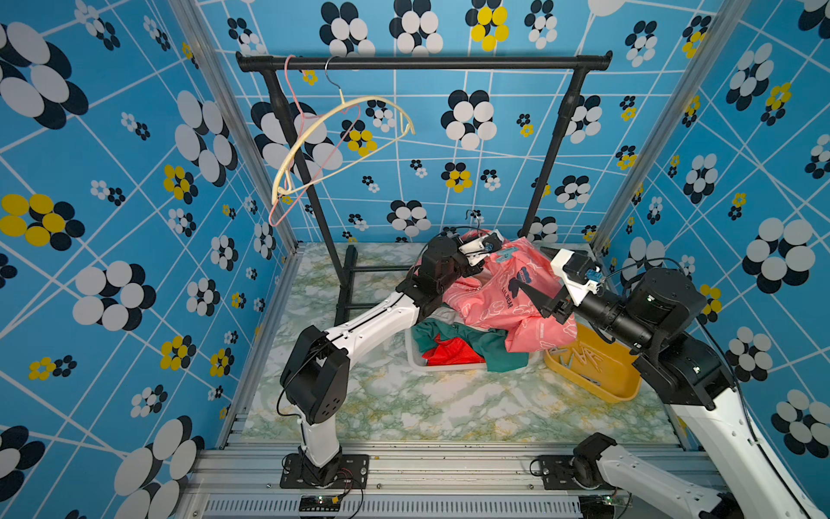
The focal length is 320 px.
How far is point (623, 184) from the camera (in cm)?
105.5
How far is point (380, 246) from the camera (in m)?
1.226
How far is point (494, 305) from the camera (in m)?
0.710
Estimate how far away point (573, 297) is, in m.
0.468
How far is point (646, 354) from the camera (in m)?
0.420
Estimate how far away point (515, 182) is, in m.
1.066
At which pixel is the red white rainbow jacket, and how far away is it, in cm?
(453, 351), 84.3 cm
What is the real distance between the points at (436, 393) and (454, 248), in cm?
46.1
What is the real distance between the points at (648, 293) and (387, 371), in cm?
69.5
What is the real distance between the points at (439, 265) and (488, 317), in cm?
19.1
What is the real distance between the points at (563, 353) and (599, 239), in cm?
52.8
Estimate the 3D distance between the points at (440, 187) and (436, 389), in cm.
64.3
